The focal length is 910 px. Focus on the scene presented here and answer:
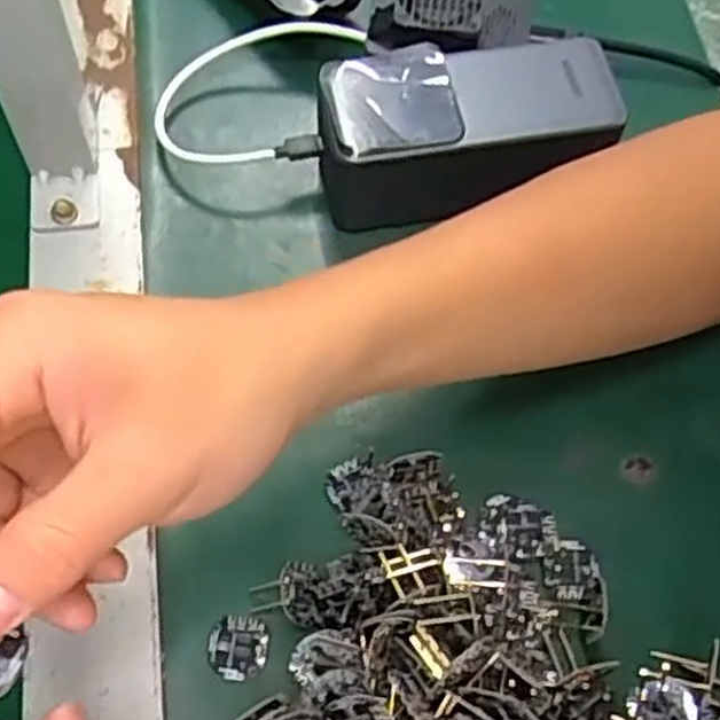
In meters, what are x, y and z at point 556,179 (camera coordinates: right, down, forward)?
(0.072, -0.065, 0.339)

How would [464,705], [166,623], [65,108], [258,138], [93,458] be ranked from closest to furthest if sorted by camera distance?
[93,458] < [464,705] < [166,623] < [65,108] < [258,138]

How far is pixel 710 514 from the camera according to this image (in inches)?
14.53

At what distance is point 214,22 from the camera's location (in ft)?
1.603

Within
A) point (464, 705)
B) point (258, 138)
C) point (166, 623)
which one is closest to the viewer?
point (464, 705)

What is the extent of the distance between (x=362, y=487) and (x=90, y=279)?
155 mm

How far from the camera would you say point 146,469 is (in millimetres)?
223

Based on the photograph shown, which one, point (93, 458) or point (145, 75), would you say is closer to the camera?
point (93, 458)

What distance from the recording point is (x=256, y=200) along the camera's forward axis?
1.403 feet

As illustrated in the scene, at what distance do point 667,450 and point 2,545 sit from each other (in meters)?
0.271

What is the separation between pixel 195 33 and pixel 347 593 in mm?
300

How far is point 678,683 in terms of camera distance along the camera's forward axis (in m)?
0.330

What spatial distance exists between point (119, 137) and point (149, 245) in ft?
0.205

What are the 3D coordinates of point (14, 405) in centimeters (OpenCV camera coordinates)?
(-8.3, 1.1, 22.1)

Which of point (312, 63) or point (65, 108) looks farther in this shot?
point (312, 63)

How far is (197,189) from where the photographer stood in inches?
16.88

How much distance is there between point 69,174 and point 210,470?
0.245 meters

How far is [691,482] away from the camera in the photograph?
0.375 meters

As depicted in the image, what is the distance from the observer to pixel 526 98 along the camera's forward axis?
0.401 meters

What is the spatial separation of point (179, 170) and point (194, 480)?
23.7 cm

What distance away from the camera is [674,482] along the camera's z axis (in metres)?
0.375

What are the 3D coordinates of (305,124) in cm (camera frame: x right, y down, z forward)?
(-2.6, -11.3, 45.4)

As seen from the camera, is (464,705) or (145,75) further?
(145,75)
